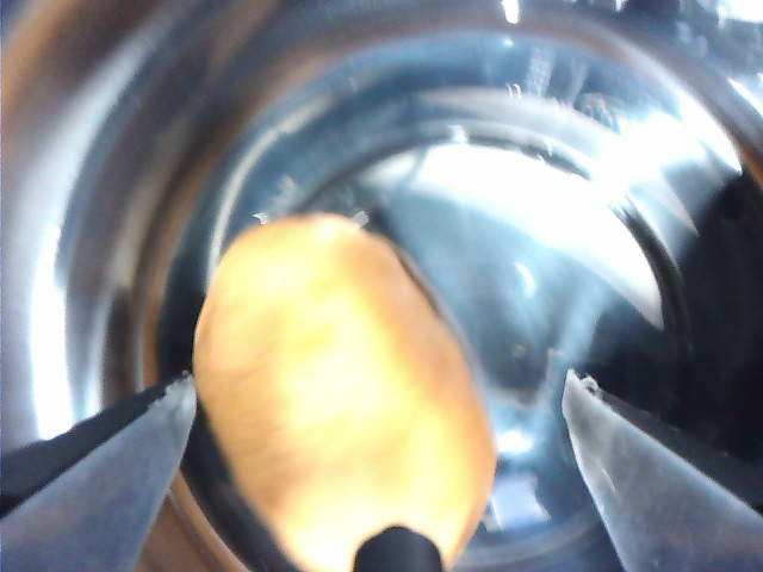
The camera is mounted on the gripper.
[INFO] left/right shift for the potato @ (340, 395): Left 0.9 cm
